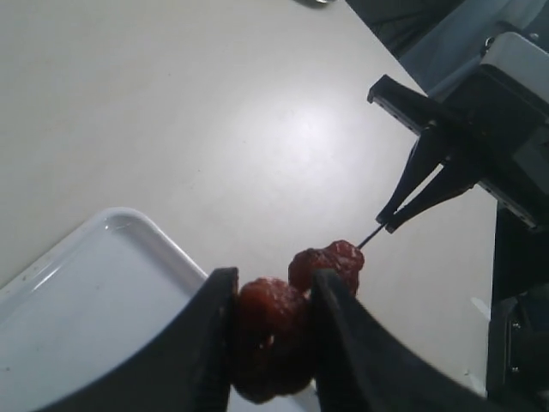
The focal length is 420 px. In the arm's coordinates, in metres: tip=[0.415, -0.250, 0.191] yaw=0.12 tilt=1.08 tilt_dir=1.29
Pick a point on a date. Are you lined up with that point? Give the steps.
Date: pixel (272, 340)
Where the gripper would land, going straight down: (278, 299)
Offset right in the image: about -0.007 m
Offset up in the image: about -0.013 m
Image right, in the arm's axes = (cos(yaw), sin(yaw)) = (cos(0.12), sin(0.12)) = (0.993, 0.120)
Image up, in the arm's axes = (-sin(yaw), cos(yaw)) = (-0.120, 0.993)
Move = offset right * image right + offset up * image up = -0.007 * (0.993, 0.120) + (-0.013) * (-0.120, 0.993) = (-0.005, -0.014) m
Target = tip + move = (0.415, -0.250) + (-0.005, -0.014) = (0.410, -0.264) m
Length of the move = sqrt((-0.005)^2 + (-0.014)^2) = 0.015 m
Lined up (within 0.02 m)? 0.015 < 0.02, so yes
